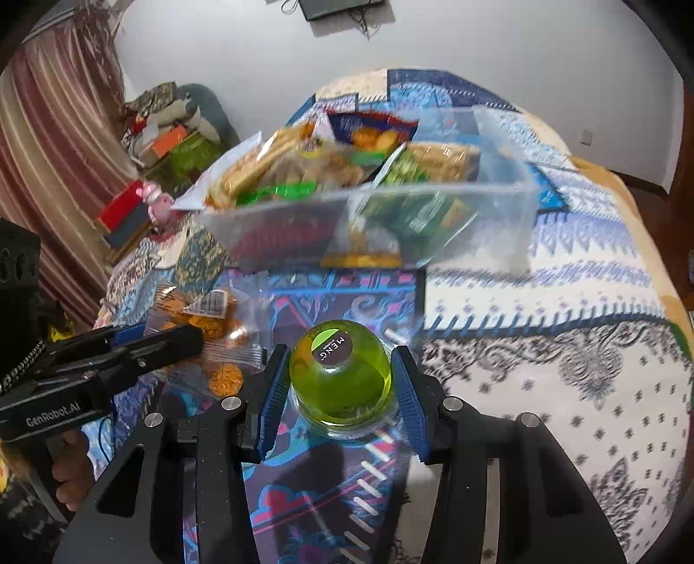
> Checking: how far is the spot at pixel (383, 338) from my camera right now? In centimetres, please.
15.9 cm.
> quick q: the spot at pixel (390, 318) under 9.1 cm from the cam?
No.
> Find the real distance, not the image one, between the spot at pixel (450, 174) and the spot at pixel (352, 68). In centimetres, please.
132.8 cm.
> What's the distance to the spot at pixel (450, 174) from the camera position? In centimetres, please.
17.8 cm.
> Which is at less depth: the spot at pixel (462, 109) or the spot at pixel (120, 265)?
The spot at pixel (462, 109).
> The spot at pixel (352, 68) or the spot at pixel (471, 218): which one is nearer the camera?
The spot at pixel (471, 218).
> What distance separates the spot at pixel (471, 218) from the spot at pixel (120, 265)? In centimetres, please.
108.6 cm.
